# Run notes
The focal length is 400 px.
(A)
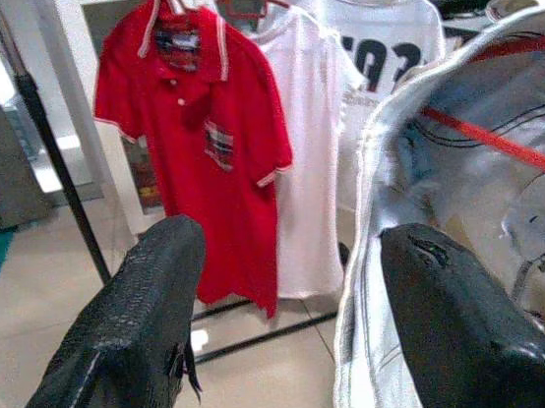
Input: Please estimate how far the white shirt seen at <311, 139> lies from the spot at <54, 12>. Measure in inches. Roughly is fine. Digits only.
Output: 32
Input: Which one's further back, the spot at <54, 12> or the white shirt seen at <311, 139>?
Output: spot at <54, 12>
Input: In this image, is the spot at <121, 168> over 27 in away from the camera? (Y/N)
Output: Y.
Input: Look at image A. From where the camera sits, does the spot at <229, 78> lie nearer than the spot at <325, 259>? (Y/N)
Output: Y.
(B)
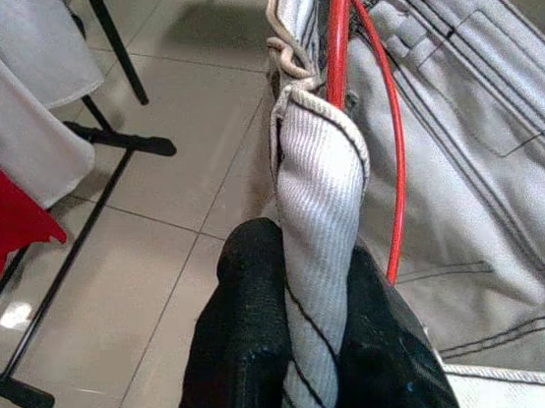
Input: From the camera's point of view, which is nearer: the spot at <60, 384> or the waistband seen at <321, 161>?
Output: waistband seen at <321, 161>
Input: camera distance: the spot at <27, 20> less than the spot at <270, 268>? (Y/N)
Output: N.
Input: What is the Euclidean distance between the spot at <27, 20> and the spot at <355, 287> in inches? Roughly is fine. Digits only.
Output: 34
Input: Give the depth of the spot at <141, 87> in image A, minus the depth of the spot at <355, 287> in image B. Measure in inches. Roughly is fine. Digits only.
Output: 27
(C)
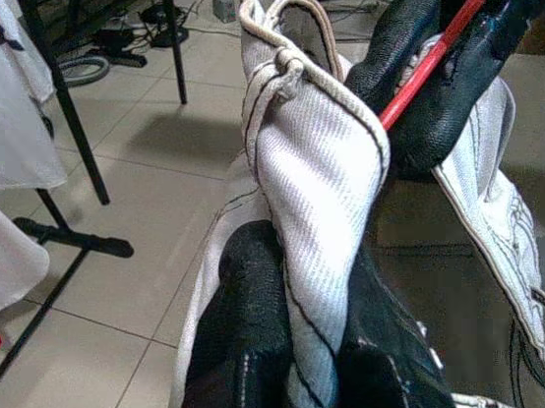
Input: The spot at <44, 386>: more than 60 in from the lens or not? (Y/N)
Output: N.
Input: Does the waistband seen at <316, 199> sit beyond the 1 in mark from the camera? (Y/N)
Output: Y.
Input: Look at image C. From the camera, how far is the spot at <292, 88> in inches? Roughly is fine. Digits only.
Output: 3
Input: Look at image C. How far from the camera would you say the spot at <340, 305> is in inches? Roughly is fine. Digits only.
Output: 2
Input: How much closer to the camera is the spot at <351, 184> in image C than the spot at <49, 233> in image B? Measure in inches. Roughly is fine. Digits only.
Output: 31
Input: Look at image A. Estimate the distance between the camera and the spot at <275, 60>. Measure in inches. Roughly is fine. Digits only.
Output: 28
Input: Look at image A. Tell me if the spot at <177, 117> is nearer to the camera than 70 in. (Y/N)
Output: Y.
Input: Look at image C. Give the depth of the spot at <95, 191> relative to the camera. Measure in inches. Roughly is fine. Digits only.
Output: 44
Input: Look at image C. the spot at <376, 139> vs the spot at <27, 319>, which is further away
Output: spot at <27, 319>
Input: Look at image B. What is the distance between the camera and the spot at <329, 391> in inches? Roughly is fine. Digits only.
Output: 2
